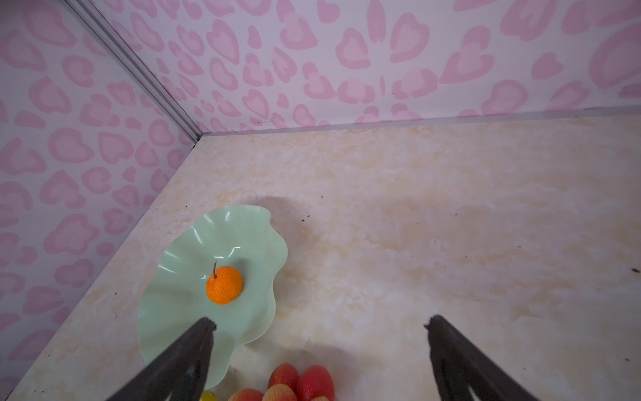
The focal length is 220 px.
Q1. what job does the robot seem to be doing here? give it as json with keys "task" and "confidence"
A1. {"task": "putting fruit or similar items into a bowl", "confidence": "medium"}

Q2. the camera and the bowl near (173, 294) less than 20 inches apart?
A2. yes

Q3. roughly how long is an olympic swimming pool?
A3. 50 metres

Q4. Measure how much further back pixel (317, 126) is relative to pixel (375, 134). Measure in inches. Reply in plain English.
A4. Pixel (317, 126) is farther by 4.0 inches.

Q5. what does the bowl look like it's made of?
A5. smooth plastic or glazed ceramic

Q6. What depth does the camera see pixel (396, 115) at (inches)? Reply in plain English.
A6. 18.0 inches, roughly.

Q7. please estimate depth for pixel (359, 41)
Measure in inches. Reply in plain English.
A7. Looks like 14.6 inches.

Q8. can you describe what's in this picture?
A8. a pale green bowl with a wavy rim sits on a light, marbled tabletop with a small orange fruit inside it. a few reddish and brownish round items are bunched near the bottom edge, between two dark gripper fingers. behind the table are pale walls covered in pink hearts.

